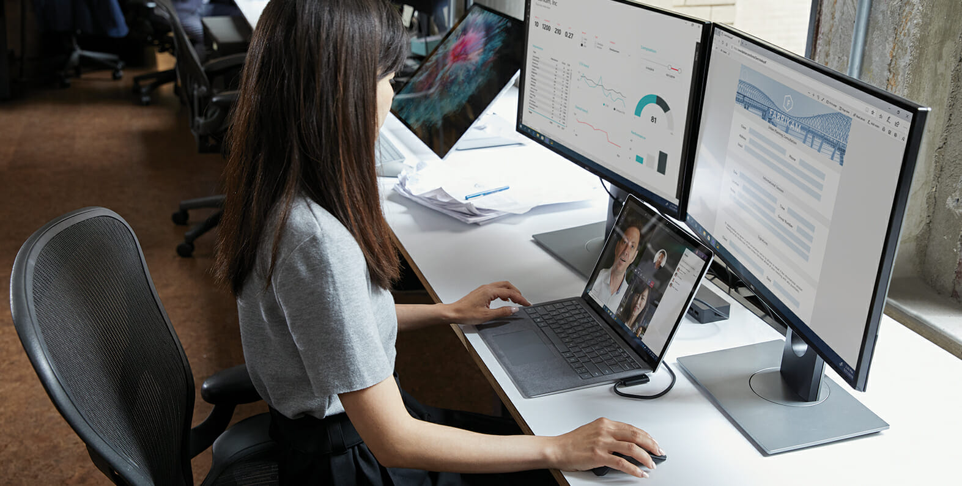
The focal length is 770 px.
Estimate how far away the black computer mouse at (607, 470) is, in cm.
92.2
